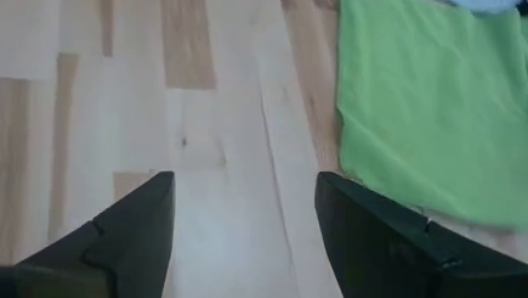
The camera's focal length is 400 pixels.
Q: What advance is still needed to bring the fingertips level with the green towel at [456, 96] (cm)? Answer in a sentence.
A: For the fingertips to be even with the green towel, the arm must advance 33.0 centimeters.
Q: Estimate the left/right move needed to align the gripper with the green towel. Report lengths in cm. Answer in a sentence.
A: The left/right gap between the gripper fingers and the green towel measures 26.8 centimeters right.
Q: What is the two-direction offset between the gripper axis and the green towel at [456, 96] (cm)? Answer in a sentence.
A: The alignment correction needed for the green towel at [456, 96] in gripper coordinates is 26.8 centimeters right and 7.7 centimeters down.
